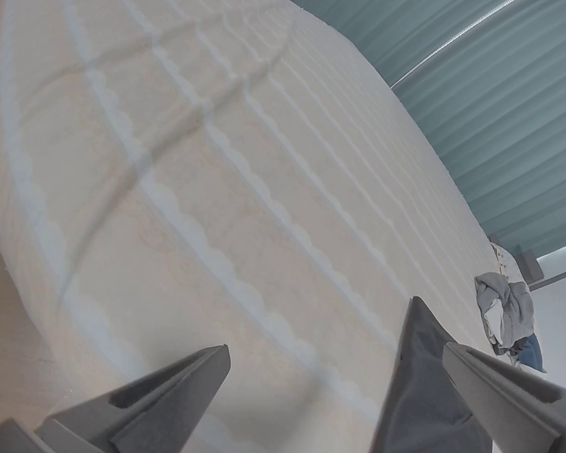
In this image, the depth of the point at (393, 206) is roughly thirty-five centimetres.
The distance separating the point at (376, 374) and the point at (220, 332) is roughly fifteen centimetres.
The offset in depth of the point at (442, 35) relative to the point at (156, 137) is eighty-one centimetres.
Behind the point at (220, 332), at a greater camera distance, sits the point at (395, 195), by twenty-four centimetres.
Relative to the camera, the point at (373, 380) sits at a depth of seventeen centimetres.
The real-world distance between the point at (442, 35) and the point at (393, 206) is approximately one hundred fifty-three centimetres.
The point at (376, 374) appears at a camera distance of eighteen centimetres.
From the point at (395, 195) to the point at (373, 380) it is thirty centimetres.
